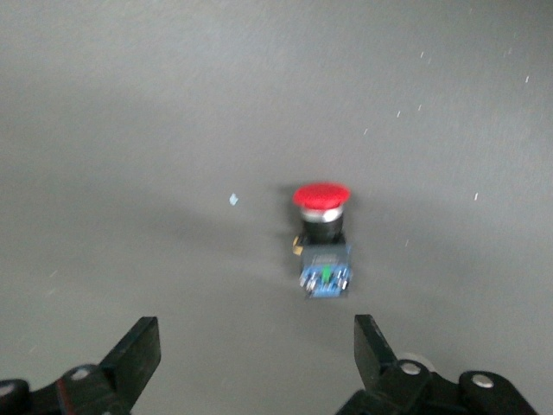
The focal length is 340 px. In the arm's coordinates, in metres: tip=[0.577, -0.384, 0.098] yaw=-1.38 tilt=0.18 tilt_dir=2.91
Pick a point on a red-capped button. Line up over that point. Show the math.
Red-capped button: at (317, 196)
Going straight down, the gripper lands at: (275, 255)
Offset right in the picture ~ 0.032 m
Offset up in the picture ~ 0.054 m
Picture right, in the arm's axes = (cos(yaw), sin(yaw)) = (cos(-1.38), sin(-1.38)) = (0.190, -0.982)
Picture up, in the arm's axes = (-sin(yaw), cos(yaw)) = (0.982, 0.190)
Move = offset right * picture right + offset up * picture up = 0.032 * (0.190, -0.982) + 0.054 * (0.982, 0.190) = (0.059, -0.021) m
New position = tip + move = (0.577, -0.384) + (0.059, -0.021) = (0.636, -0.405) m
Distance to move = sqrt(0.059**2 + (-0.021)**2) = 0.063 m
Lined up before the move (within 0.02 m)? 0.063 >= 0.02, so no
